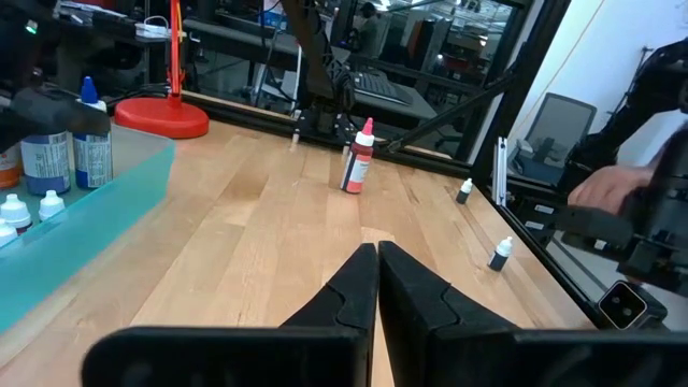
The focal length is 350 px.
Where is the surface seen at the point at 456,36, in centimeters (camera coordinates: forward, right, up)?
(332.7, 105.0, 155.1)

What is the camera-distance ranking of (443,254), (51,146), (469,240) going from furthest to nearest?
(469,240), (443,254), (51,146)

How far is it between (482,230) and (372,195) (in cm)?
18.7

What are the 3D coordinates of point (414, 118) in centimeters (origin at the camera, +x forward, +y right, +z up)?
(103.8, 20.0, 23.4)

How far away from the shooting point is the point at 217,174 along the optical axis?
0.499m

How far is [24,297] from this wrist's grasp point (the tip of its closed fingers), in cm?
26.2

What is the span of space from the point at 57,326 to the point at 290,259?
19.2 cm

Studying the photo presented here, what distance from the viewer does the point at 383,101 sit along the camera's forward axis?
41.43 inches

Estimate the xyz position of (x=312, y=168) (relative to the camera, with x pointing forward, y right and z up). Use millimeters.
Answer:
(613, -61, 51)

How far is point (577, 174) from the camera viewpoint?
31.28 inches

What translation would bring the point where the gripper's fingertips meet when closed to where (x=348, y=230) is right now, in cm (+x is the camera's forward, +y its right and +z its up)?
(34.3, -0.8, -2.4)

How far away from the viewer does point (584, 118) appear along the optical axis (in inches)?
125.17

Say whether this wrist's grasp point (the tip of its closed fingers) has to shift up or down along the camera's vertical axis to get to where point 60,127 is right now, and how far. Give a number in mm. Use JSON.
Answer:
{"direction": "up", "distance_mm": 69}

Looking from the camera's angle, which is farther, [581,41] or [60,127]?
[581,41]

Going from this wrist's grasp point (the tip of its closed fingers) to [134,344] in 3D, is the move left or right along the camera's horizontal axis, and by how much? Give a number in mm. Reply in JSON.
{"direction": "left", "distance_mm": 31}

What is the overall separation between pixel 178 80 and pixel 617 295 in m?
0.729

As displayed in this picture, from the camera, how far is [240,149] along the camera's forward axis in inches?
23.63

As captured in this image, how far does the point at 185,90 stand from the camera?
2.516 ft

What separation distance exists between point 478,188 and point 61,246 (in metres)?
0.708

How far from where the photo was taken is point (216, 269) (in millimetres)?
324

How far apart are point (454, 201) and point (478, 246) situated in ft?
0.499

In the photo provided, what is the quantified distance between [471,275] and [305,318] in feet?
1.353

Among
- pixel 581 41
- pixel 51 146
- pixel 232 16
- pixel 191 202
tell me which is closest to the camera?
pixel 51 146

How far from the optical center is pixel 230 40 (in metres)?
0.984

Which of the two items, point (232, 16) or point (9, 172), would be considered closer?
point (9, 172)

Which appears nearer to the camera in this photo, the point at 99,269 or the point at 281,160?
the point at 99,269

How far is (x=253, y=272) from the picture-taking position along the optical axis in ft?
1.090
